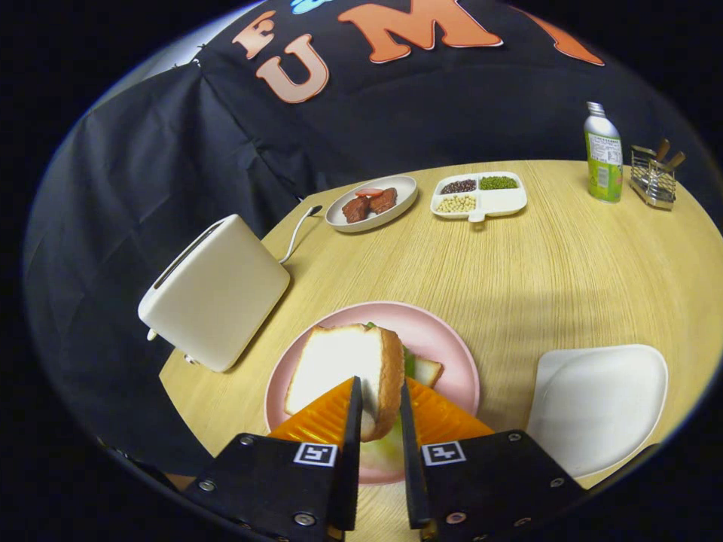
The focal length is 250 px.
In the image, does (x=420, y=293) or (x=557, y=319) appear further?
(x=420, y=293)

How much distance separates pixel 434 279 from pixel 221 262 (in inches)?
10.90

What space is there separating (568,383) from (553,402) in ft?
0.070

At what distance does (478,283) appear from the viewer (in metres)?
0.254

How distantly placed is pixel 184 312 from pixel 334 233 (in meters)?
0.337

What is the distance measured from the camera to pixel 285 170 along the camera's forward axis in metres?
1.010

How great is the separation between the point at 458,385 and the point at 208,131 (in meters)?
1.315

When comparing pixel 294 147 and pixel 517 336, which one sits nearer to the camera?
pixel 517 336

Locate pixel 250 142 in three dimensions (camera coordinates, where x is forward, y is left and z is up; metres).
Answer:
(0.914, 0.527, 0.683)

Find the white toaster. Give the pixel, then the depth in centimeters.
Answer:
(216,290), 28.9 centimeters

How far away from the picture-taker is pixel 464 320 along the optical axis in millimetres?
228

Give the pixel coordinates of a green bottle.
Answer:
(604, 154)

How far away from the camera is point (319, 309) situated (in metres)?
0.340

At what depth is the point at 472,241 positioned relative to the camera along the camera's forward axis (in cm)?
31.0

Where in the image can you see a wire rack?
[654, 180]

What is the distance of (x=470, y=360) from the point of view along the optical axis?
0.164 m

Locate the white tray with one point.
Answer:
[600, 406]

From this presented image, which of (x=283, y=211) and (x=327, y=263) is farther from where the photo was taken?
(x=283, y=211)

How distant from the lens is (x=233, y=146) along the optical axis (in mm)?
879

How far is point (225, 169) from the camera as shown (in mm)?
896

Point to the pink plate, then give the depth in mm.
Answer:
[449,354], 191 mm

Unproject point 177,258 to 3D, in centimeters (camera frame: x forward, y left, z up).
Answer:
(31.6, 29.7, 2.6)
